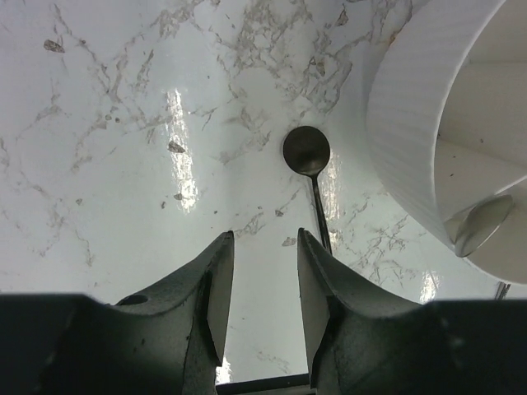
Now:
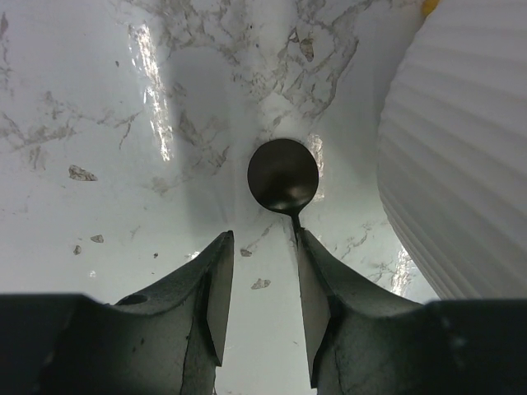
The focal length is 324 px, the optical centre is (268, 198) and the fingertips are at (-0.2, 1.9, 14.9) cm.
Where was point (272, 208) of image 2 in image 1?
[299, 173]
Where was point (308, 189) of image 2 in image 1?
[323, 161]
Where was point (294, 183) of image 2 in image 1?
[314, 157]
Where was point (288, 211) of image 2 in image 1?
[310, 176]
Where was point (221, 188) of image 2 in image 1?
[265, 160]
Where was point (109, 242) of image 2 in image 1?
[185, 199]
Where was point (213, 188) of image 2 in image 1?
[259, 160]
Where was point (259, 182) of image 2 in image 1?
[290, 156]
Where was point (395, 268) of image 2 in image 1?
[391, 234]
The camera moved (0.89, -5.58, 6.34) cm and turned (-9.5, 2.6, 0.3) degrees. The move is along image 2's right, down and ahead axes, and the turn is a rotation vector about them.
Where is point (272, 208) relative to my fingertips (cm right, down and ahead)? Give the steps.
In image 1: (299, 173)
Lens distortion: small
With the camera's turn undone = (299, 173) rotated by (9.5, -2.6, -0.3) degrees = (285, 118)
Shift in y = 118 − 208 = -90 px
Pixels from centre = 118 − 198 = -80 px
Depth = (focal length × move down − pixels from centre × move ahead) ÷ shift = (324 × (-5.58) − (-80) × 6.34) ÷ (-90) = (-1807.92 − (-507.2)) ÷ (-90) = -1300.72 ÷ (-90) = 14.5 cm
Right of the camera = (x − centre x) × depth ÷ focal length = (272 − 268) × 14.5 ÷ 324 = 0.2 cm
Down from the camera = (y − centre y) × depth ÷ focal length = (208 − 198) × 14.5 ÷ 324 = 0.4 cm
From the fingertips = (right, down, depth) − fingertips = (0.2, 0.4, 14.5) − (-0.2, 1.9, 14.9) = (0.4, -1.5, -0.4) cm
If I closed now, would that point be between the fingertips? maybe
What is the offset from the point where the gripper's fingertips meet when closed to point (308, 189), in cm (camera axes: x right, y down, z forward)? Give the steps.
In image 1: (323, 161)
Lens distortion: small
With the camera's turn undone = (323, 161) rotated by (9.5, -2.6, -0.3) degrees = (309, 105)
Shift in y = 105 − 189 = -84 px
Pixels from centre = 105 − 198 = -93 px
Depth = (focal length × move down − pixels from centre × move ahead) ÷ shift = (324 × (-5.58) − (-93) × 6.34) ÷ (-84) = (-1807.92 − (-589.62)) ÷ (-84) = -1218.3 ÷ (-84) = 14.5 cm
Right of the camera = (x − centre x) × depth ÷ focal length = (308 − 268) × 14.5 ÷ 324 = 1.8 cm
Down from the camera = (y − centre y) × depth ÷ focal length = (189 − 198) × 14.5 ÷ 324 = -0.4 cm
From the fingertips = (right, down, depth) − fingertips = (1.8, -0.4, 14.5) − (-0.2, 1.9, 14.9) = (2.0, -2.3, -0.4) cm
If I closed now, would that point be between the fingertips? maybe
